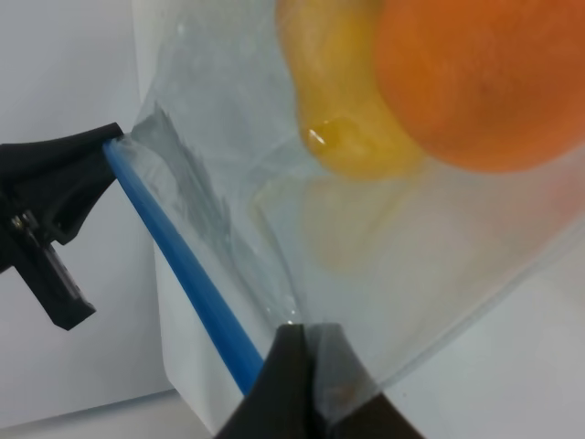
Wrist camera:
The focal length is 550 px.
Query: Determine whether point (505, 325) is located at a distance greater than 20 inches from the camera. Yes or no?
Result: No
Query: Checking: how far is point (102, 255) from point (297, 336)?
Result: 27.8 inches
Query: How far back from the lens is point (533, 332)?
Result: 9.0 inches
